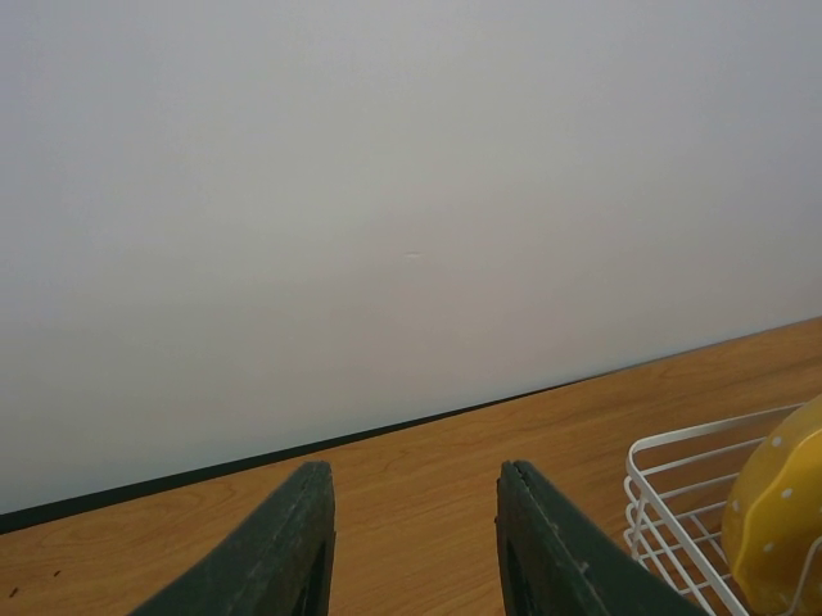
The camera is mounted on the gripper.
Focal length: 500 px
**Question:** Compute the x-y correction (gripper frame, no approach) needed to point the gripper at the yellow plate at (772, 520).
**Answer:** 21.8 centimetres to the right / 17.0 centimetres down.

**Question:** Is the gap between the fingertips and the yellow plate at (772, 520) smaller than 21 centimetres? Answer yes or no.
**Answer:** No.

